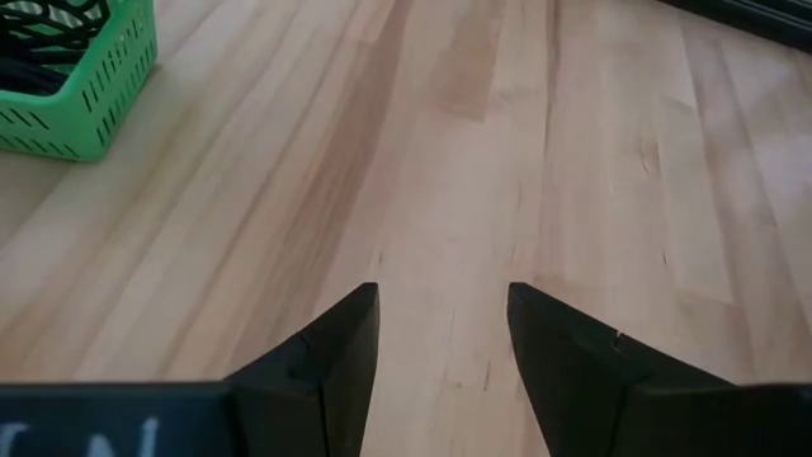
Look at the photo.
| the green basket at (64,125) offset left or right of the gripper | Left: 159mm |
| the green basket at (64,125) forward offset from the fingertips along the gripper's axis | 83mm |
